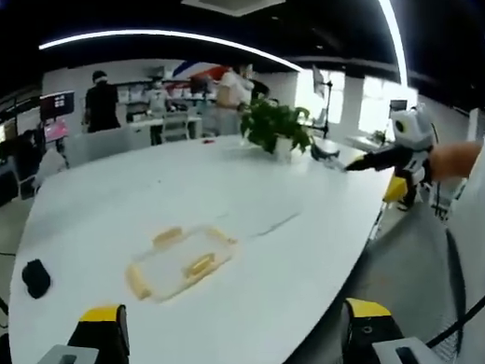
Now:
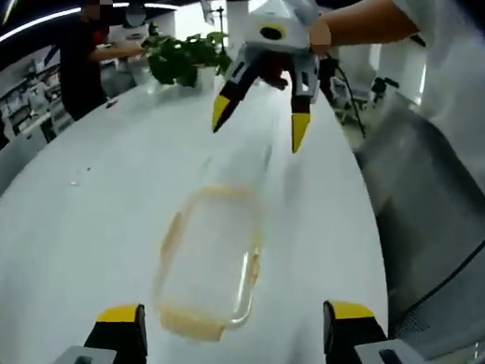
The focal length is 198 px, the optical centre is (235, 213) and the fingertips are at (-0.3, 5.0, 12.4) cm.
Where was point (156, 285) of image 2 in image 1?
[141, 255]
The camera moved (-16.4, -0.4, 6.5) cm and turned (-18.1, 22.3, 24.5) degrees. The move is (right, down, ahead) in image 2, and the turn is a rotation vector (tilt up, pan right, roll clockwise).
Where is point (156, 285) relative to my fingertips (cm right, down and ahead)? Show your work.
Same point in image 1: (141, 255)
Lens distortion: noticeable, but triangulation still works here
Without the rotation = (141, 255) rotated by (18.1, -22.3, -24.5) degrees = (53, 258)
Disparity in x = 53 - 156 = -103 px
Pixels from centre = 53 - 235 = -182 px
Depth = (focal length * move right - pixels from centre * move ahead) / disparity = (198 * (-16.4) - (-182) * 6.5) / (-103) = (-3247.2 - (-1183)) / (-103) = -2064.2 / (-103) = 20.0 cm
Right of the camera ≈ -8.9 cm
Down from the camera ≈ 8.1 cm
Offset = (right, down, depth) - fingertips = (-8.9, 8.1, 20.0) - (-0.3, 5.0, 12.4) = (-8.6, 3.1, 7.6) cm
Between the fingers? no
